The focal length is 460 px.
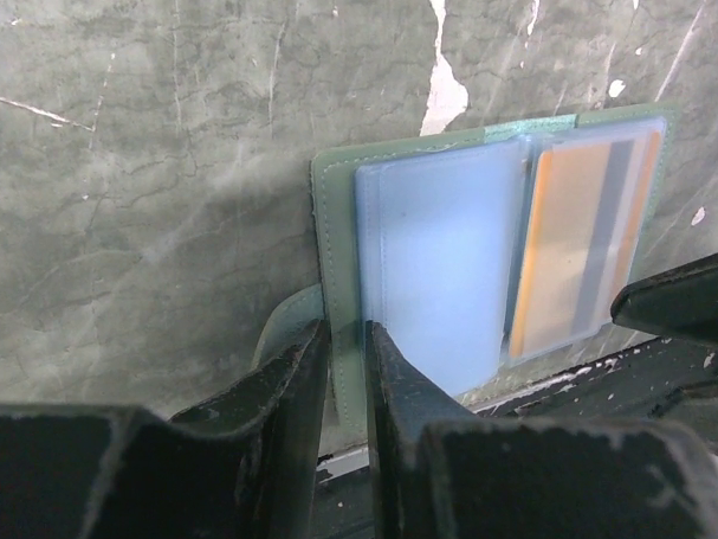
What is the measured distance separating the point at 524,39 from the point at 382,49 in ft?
0.172

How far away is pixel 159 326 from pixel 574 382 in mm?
207

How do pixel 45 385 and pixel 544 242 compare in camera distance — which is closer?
pixel 45 385

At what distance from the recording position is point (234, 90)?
0.117m

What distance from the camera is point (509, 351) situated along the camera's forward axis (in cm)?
19.2

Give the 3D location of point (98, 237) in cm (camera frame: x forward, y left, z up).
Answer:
(11.6, 6.5, 0.8)

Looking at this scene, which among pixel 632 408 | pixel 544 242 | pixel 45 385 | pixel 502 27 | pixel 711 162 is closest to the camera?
pixel 45 385

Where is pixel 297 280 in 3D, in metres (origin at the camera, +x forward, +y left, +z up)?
(0.145, 0.019, -0.003)

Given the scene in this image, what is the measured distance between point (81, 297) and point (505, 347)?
152 mm

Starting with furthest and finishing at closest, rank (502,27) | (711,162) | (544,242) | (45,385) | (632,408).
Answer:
(632,408), (711,162), (544,242), (502,27), (45,385)

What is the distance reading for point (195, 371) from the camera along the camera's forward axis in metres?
0.141

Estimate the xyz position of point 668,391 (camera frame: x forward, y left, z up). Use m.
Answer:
(0.297, -0.203, -0.080)

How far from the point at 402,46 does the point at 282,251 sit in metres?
0.069

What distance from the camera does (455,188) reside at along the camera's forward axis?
0.481 feet

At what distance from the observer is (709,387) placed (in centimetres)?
11.2

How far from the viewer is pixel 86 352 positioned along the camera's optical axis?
0.125 metres

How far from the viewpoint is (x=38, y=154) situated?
0.104 metres

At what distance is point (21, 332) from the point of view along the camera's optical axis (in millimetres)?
116

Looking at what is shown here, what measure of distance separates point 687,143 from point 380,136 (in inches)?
6.35

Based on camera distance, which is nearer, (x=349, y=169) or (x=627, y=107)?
(x=349, y=169)

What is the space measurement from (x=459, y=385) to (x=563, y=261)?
6.4 cm

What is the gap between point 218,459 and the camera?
1.73 inches
